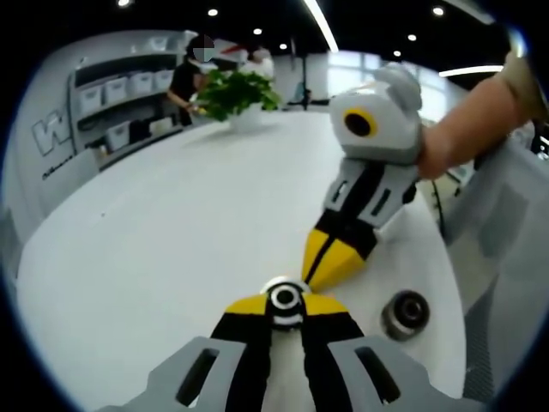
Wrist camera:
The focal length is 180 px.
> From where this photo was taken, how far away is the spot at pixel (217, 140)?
63.9 cm, roughly.
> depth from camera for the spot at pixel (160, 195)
It's about 29.2 cm away.
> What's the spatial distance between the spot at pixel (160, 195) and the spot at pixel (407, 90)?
About 38.8 cm.
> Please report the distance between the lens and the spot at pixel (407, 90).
8.9 cm or so.
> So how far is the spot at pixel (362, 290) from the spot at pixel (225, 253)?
My estimate is 13.9 cm.
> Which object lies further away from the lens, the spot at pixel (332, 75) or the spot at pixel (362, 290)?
The spot at pixel (332, 75) lies farther out.
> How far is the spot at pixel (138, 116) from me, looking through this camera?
The camera is 166.1 cm from the spot at pixel (138, 116).
